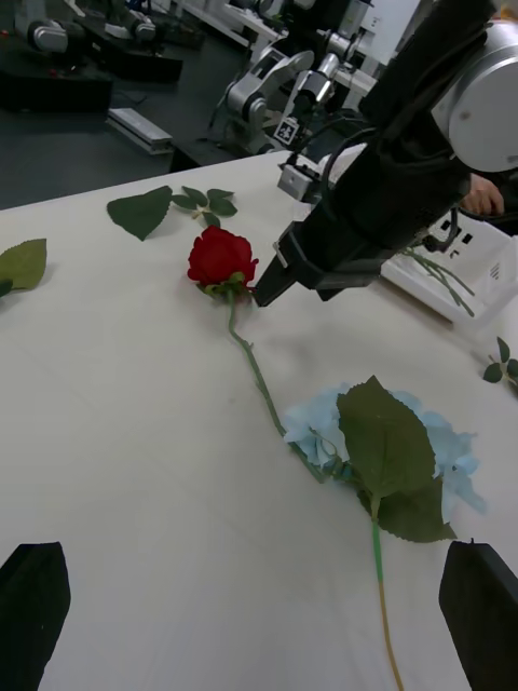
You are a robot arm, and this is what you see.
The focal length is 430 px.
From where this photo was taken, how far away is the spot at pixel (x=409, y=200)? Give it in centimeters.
Approximately 31.9 centimeters.
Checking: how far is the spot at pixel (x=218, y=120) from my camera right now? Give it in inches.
Approximately 132.9 inches.
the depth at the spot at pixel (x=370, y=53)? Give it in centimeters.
Approximately 258.1 centimeters.
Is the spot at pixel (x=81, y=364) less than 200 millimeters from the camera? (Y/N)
N.
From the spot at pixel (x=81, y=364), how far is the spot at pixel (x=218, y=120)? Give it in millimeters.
Approximately 3518 millimeters.
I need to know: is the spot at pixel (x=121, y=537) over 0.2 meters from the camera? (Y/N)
Y.
